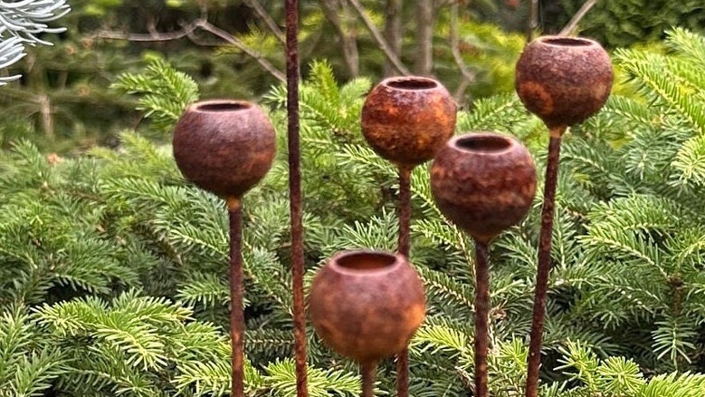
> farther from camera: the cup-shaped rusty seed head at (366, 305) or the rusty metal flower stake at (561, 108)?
the rusty metal flower stake
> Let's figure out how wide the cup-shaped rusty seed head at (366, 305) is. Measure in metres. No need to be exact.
0.05 m
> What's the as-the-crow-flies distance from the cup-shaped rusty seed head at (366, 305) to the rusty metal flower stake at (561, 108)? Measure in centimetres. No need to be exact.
17 cm
